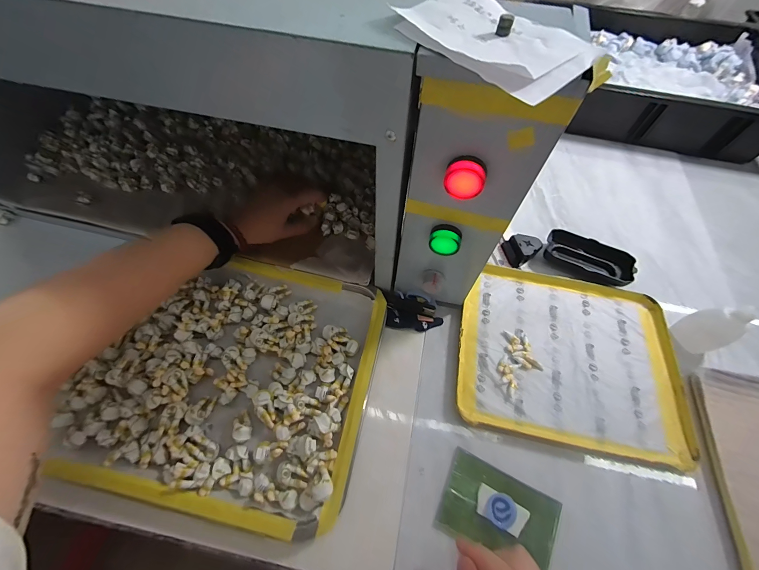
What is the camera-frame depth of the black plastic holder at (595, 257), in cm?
44.0
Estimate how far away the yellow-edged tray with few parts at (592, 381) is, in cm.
38.0
